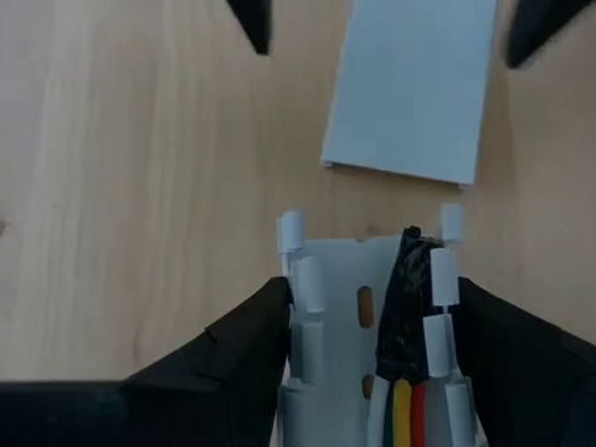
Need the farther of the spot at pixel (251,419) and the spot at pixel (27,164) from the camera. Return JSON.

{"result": "spot at pixel (27,164)"}

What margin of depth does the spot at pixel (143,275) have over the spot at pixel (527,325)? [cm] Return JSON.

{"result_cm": 5.1}

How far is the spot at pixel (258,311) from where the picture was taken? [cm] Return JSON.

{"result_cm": 8.5}

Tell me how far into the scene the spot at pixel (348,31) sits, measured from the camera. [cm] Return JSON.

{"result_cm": 12.7}

